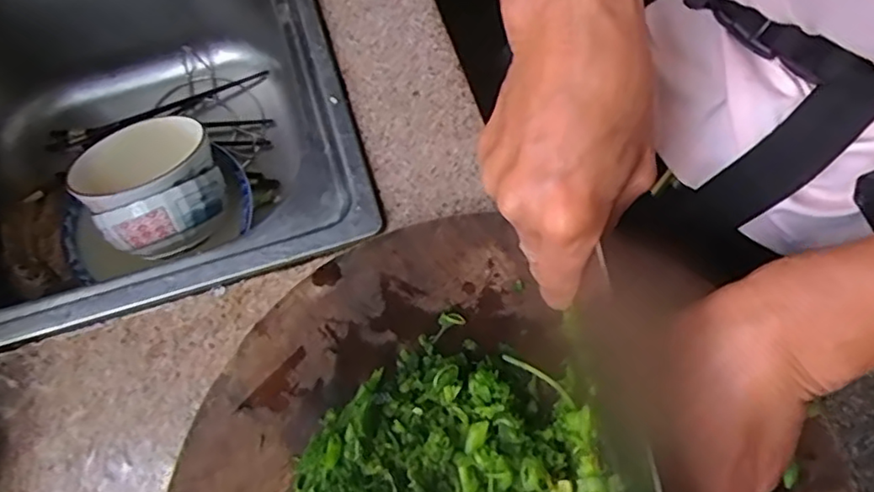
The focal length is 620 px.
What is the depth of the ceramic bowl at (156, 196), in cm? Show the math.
Edges: (71, 195), (205, 128)
Actual size ~ 13.8 cm
Size in pixels = sqrt((205 - 71)**2 + (195 - 128)**2) = 150 px
Depth = focal length * actual size / size in pixels = 620 * 13.8 / 150 = 57.0 cm
